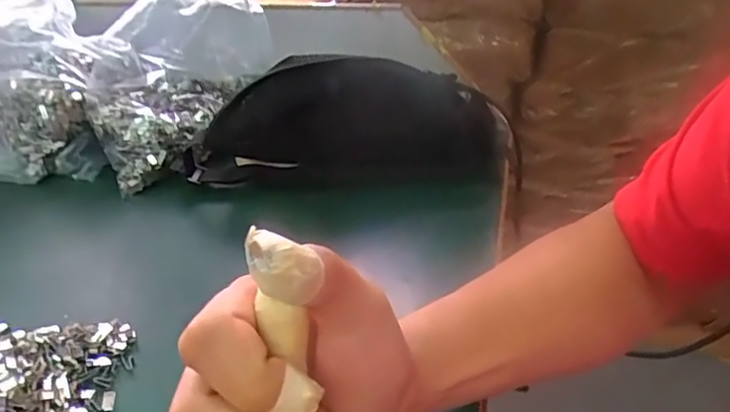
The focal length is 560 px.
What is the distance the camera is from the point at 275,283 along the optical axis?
0.570ft

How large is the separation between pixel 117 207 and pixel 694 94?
1171 millimetres

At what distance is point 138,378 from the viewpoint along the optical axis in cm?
34.4

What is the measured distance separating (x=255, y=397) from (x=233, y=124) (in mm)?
360

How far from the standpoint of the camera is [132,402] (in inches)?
12.98

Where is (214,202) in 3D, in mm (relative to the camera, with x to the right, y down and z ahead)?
(-143, -3, 530)

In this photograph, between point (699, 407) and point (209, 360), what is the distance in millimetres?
749

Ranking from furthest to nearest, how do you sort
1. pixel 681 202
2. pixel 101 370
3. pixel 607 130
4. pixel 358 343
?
pixel 607 130
pixel 101 370
pixel 681 202
pixel 358 343

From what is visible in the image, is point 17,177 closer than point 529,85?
Yes

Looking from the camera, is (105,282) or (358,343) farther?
(105,282)

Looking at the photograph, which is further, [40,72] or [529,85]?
[529,85]

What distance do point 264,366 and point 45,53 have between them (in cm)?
53.9

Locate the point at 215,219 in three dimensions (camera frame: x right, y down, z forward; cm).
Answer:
(-14.3, 1.3, 53.3)

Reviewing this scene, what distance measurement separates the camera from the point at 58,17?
2.125 feet

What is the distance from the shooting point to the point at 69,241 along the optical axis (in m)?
0.516

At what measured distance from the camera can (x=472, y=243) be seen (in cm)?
61.7

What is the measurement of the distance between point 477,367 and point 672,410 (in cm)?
58.4

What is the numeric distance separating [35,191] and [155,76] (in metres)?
0.175

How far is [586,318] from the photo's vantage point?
1.033ft

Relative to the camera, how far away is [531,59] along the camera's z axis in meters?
1.243

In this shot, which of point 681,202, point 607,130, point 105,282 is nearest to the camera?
point 681,202

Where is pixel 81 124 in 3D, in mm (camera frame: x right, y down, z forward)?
(-291, -84, 575)

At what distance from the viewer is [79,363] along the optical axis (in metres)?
0.346
